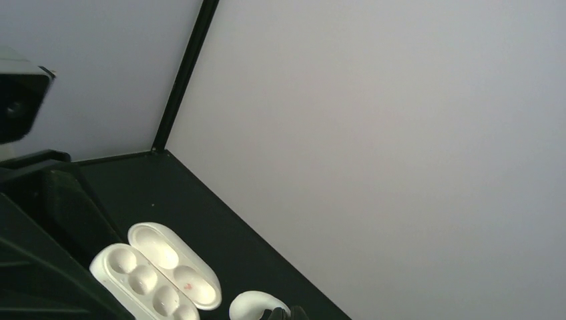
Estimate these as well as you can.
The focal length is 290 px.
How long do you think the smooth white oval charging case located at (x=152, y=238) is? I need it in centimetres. 6.5
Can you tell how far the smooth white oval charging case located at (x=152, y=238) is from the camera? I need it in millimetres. 163
